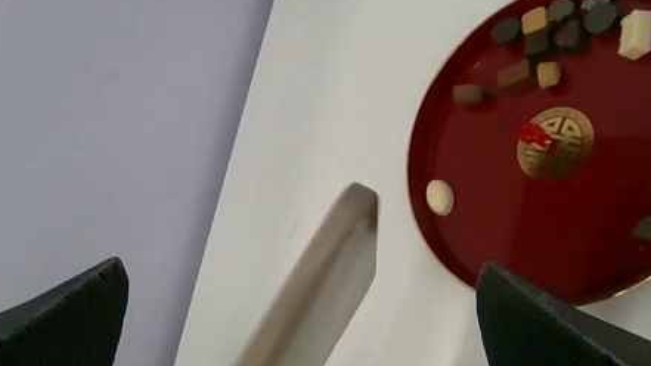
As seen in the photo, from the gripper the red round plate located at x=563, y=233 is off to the right.
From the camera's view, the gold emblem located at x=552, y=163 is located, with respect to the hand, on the right.
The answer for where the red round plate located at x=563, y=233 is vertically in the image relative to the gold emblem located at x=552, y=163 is down.
